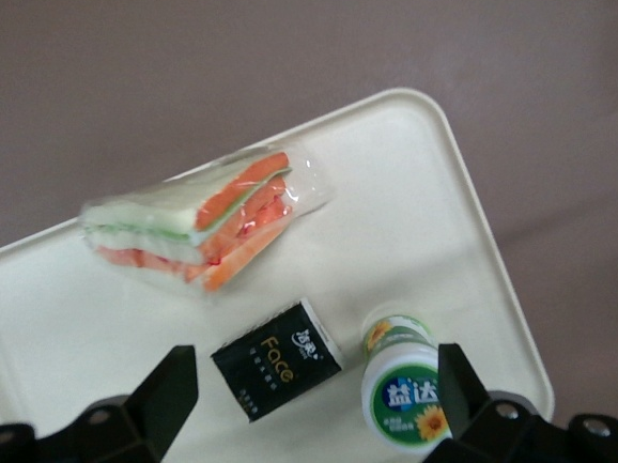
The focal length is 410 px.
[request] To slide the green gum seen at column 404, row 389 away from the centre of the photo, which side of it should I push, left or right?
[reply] Left.
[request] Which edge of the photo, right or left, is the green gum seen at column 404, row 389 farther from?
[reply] Left.
